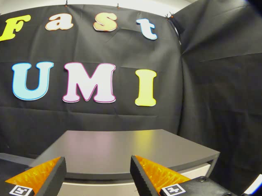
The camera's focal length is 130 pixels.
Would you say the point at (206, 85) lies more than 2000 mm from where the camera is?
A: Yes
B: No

B: No

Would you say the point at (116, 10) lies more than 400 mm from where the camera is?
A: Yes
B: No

A: Yes

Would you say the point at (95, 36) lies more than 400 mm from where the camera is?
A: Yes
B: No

A: Yes

